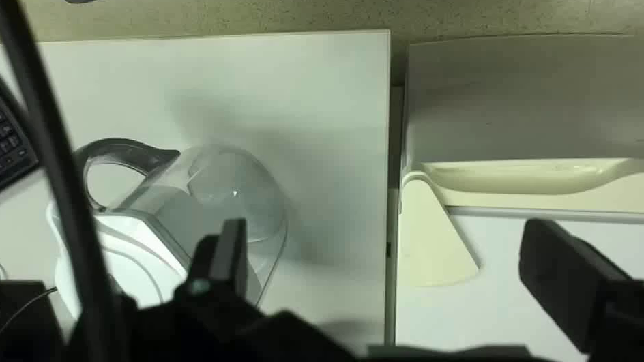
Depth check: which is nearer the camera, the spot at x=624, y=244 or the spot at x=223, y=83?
spot at x=624, y=244
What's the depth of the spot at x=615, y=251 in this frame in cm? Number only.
47
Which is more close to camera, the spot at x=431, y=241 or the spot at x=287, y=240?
spot at x=431, y=241
